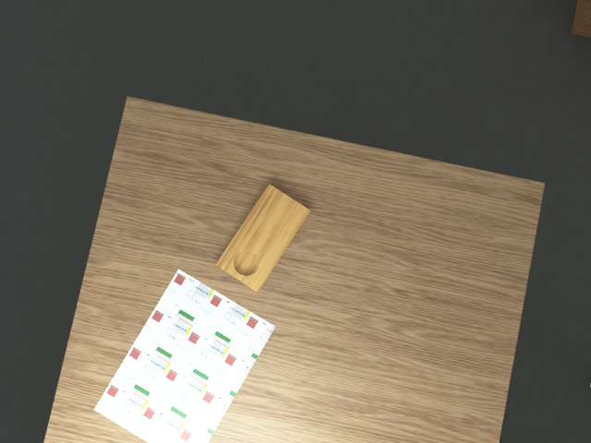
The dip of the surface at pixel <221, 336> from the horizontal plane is 0 degrees.
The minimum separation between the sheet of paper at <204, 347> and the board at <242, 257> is 0.04 meters.
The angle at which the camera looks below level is 85 degrees.
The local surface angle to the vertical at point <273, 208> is 90 degrees.
